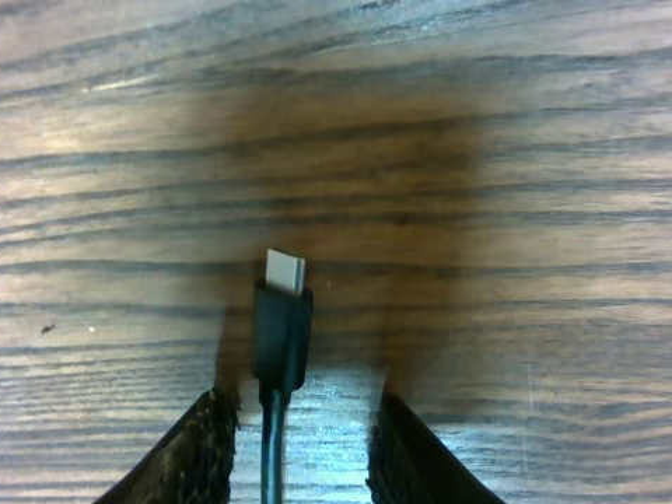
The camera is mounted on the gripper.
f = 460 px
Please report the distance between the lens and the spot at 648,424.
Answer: It's 0.10 metres away.
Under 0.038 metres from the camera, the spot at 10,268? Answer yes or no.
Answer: no
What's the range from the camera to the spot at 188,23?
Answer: That's 0.08 metres.
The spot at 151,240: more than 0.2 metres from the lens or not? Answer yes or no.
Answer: no
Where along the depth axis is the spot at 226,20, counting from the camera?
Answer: I'd say 0.08 metres.
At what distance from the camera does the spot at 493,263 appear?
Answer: It's roughly 0.09 metres from the lens.
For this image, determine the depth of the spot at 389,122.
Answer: That's 0.08 metres.
